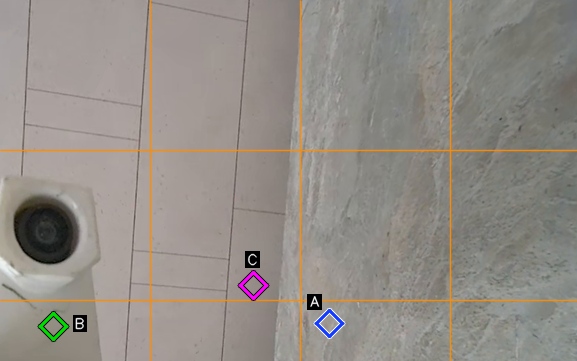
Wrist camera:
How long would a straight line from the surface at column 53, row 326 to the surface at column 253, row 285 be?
19.1 inches
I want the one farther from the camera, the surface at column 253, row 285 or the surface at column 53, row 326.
the surface at column 253, row 285
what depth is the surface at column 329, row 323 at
18.2 inches
